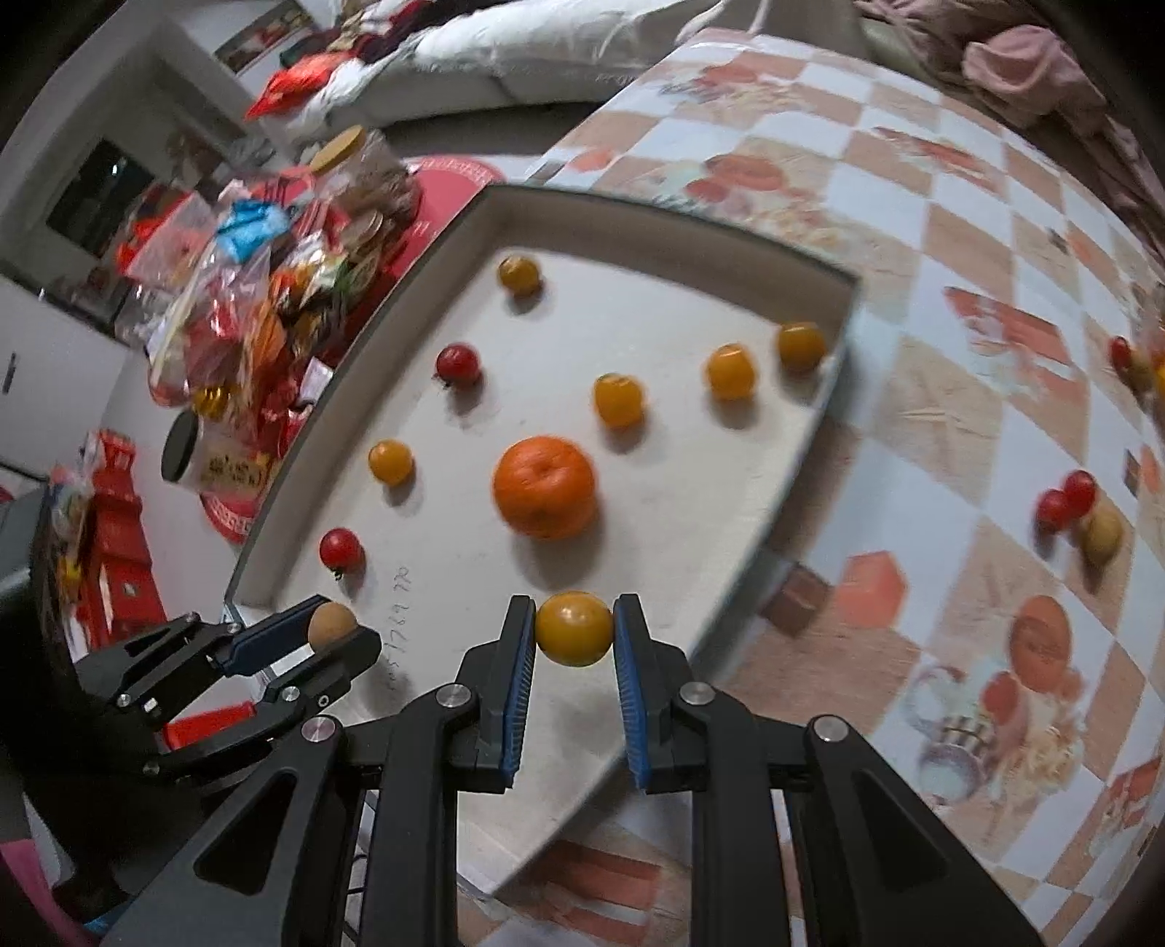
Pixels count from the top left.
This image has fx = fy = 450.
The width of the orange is four centimetres.
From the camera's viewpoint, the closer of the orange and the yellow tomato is the yellow tomato.
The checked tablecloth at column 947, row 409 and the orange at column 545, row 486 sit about eighteen centimetres from each other.
